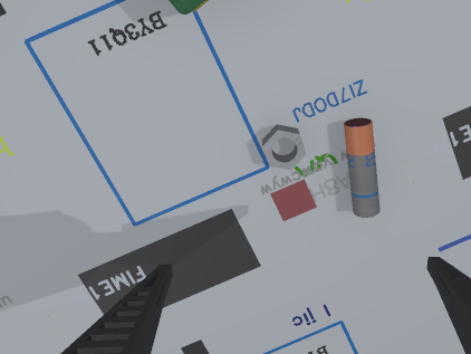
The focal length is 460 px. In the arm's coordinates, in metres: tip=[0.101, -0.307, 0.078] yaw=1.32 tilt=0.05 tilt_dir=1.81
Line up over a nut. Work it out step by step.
Nut: at (289, 158)
Where the gripper would land: (284, 173)
Error right in the picture ≈ 0.002 m
Error up in the picture ≈ 0.011 m
Picture right, in the arm's axes = (cos(yaw), sin(yaw)) = (cos(1.32), sin(1.32)) = (0.248, 0.969)
Picture up, in the arm's axes = (-sin(yaw), cos(yaw)) = (-0.969, 0.248)
Move = error right × picture right + error up × picture up = 0.002 × (0.248, 0.969) + 0.011 × (-0.969, 0.248) = (-0.010, 0.005) m
Goal = tip + move = (0.101, -0.307) + (-0.010, 0.005) = (0.091, -0.302) m
Distance to move = √((-0.010)² + 0.005²) = 0.011 m
Lined up to begin with (within 0.02 m)? 0.011 < 0.02, so yes
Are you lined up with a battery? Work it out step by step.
Battery: at (362, 166)
Where the gripper would land: (284, 173)
Error right in the picture ≈ 0.038 m
Error up in the picture ≈ 0.008 m
Picture right, in the arm's axes = (cos(yaw), sin(yaw)) = (cos(1.32), sin(1.32)) = (0.248, 0.969)
Picture up, in the arm's axes = (-sin(yaw), cos(yaw)) = (-0.969, 0.248)
Move = error right × picture right + error up × picture up = 0.038 × (0.248, 0.969) + 0.008 × (-0.969, 0.248) = (0.002, 0.039) m
Goal = tip + move = (0.101, -0.307) + (0.002, 0.039) = (0.103, -0.268) m
Distance to move = √(0.002² + 0.039²) = 0.039 m
Lined up (within 0.02 m)? 0.039 ≥ 0.02, so no
